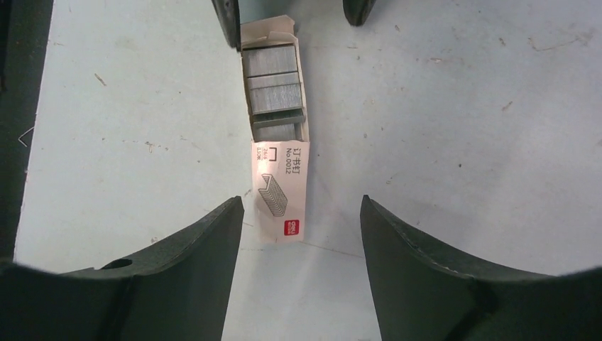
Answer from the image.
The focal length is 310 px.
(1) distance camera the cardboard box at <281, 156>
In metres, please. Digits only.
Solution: 0.155
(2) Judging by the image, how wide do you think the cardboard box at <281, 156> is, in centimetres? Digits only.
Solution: 2.9
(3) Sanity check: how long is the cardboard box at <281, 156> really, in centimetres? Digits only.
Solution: 11.3
